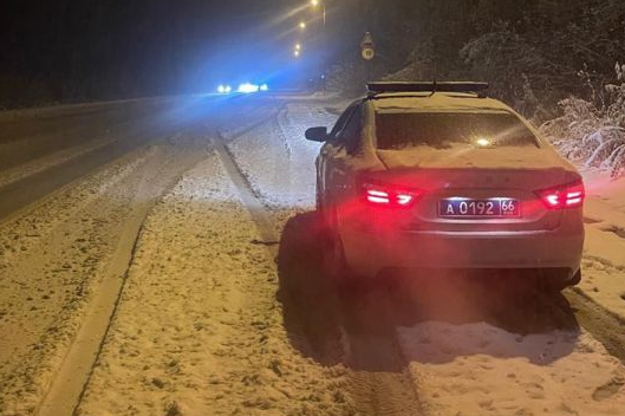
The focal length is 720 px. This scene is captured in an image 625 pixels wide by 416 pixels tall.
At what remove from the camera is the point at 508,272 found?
17.7ft

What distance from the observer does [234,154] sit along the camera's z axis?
53.2ft

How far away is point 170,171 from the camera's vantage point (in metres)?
13.4

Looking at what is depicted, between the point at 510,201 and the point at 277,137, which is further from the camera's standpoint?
the point at 277,137

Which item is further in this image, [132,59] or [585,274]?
[132,59]

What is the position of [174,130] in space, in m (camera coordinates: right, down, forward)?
(-4.51, -2.52, 23.44)

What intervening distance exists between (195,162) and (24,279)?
8.63 m

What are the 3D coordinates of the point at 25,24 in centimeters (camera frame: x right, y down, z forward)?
(-2002, -1281, 4998)

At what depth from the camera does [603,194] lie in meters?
10.1

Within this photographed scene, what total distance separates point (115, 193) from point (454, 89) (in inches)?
224

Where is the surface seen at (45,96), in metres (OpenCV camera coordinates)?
(-16.23, -6.79, 43.56)

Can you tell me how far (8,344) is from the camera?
4730 millimetres

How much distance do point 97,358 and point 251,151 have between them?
12.5 m

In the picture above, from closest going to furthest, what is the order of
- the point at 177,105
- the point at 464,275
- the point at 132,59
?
the point at 464,275, the point at 177,105, the point at 132,59

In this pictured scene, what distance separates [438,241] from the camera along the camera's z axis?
484 cm

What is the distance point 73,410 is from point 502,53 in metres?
16.5

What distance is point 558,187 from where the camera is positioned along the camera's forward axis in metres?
4.90

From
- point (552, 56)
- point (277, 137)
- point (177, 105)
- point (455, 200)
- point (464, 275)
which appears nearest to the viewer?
point (455, 200)

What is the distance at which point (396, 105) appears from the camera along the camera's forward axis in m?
6.12

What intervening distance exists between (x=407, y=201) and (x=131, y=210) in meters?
5.45

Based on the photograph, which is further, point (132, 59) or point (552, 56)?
point (132, 59)

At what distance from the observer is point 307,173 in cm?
1310

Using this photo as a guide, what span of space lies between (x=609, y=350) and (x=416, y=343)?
3.99 feet
